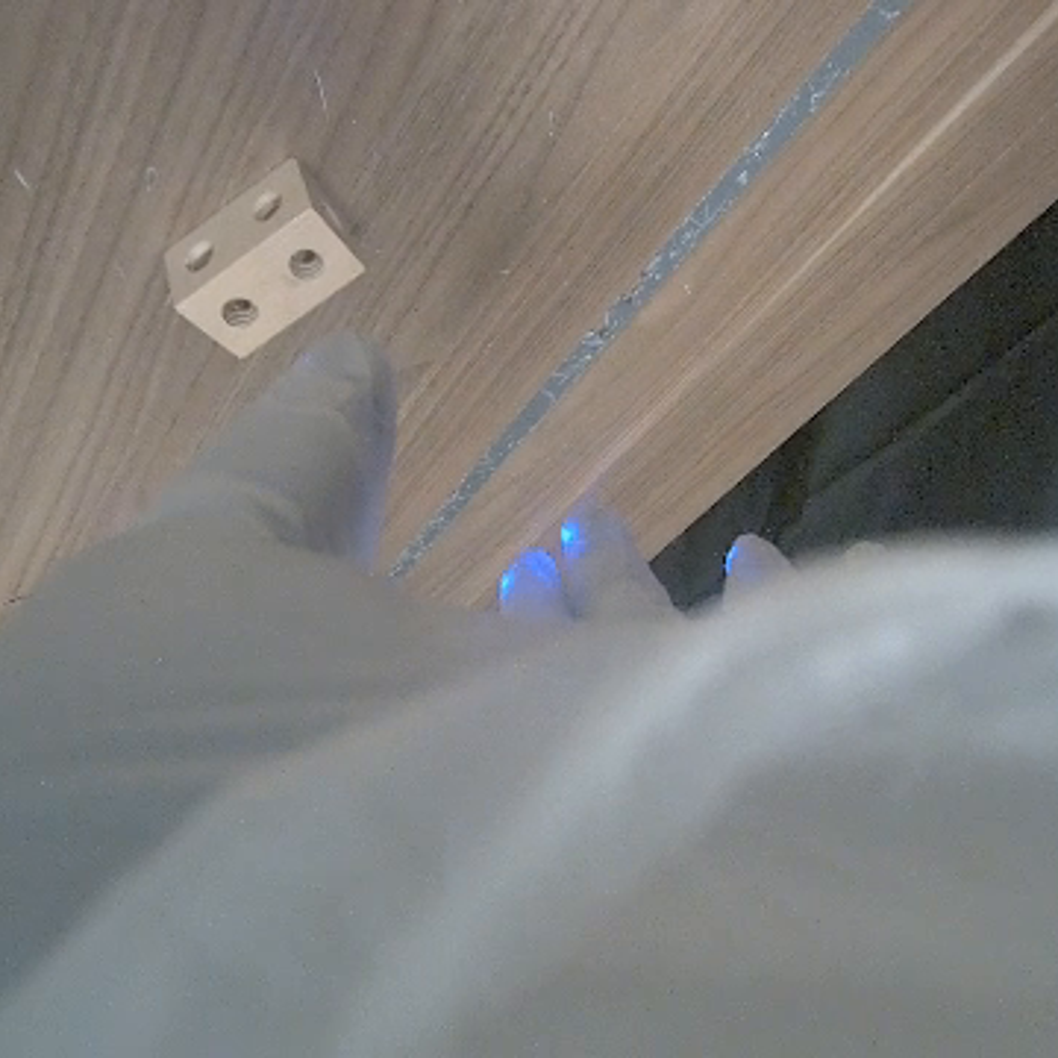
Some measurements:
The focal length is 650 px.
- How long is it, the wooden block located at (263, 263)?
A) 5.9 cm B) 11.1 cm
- A) 5.9 cm
